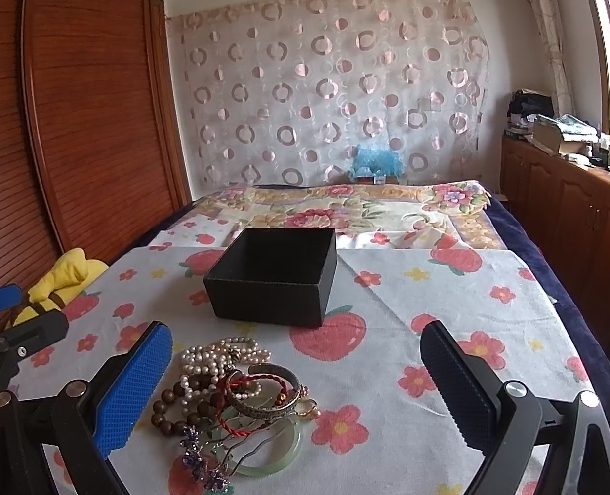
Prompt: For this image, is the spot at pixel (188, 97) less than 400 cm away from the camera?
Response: yes

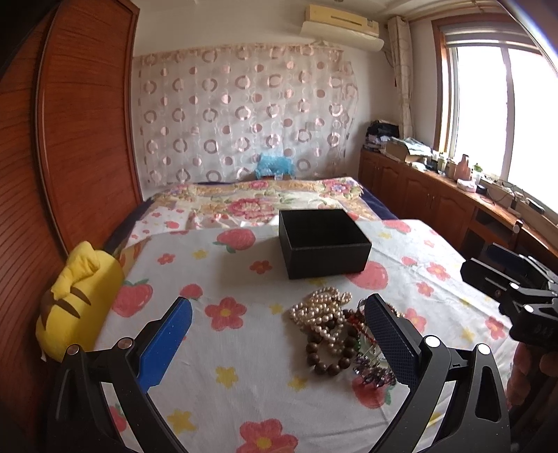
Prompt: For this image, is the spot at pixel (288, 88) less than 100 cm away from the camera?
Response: no

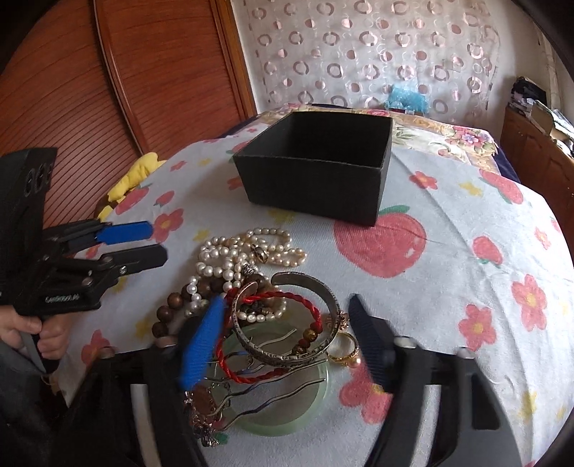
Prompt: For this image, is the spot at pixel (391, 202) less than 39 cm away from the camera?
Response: yes

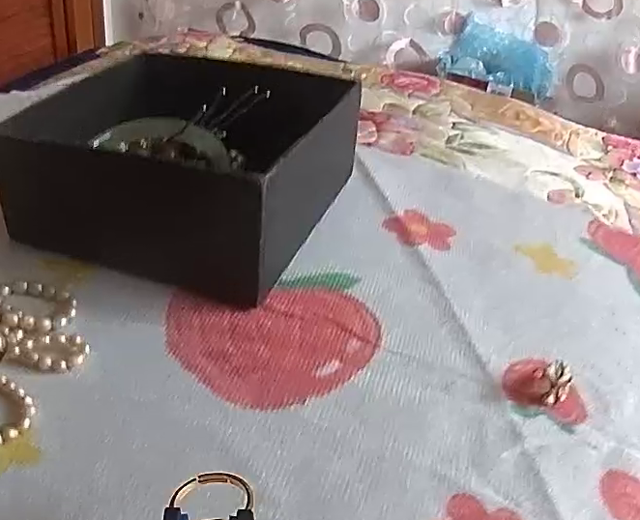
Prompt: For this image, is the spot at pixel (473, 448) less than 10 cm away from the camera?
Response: no

